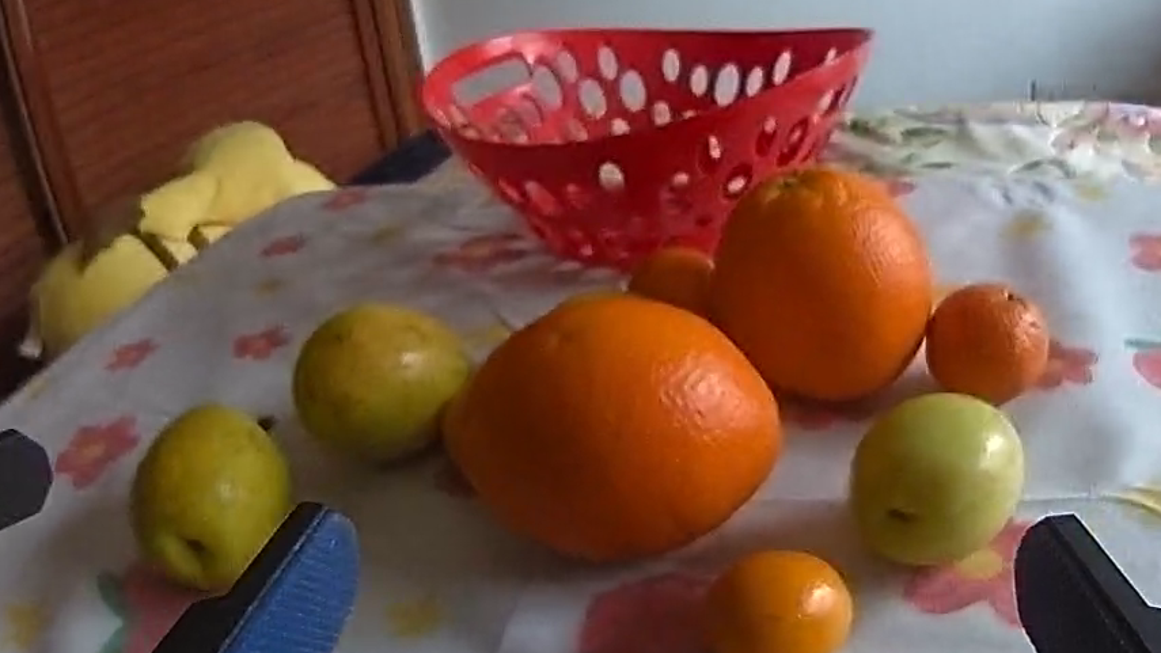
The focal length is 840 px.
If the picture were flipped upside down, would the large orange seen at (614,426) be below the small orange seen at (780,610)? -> yes
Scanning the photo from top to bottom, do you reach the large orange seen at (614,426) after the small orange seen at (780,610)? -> no
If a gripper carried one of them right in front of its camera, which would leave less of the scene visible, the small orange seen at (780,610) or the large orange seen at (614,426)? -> the large orange
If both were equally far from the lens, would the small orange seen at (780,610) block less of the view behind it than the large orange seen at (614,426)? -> yes
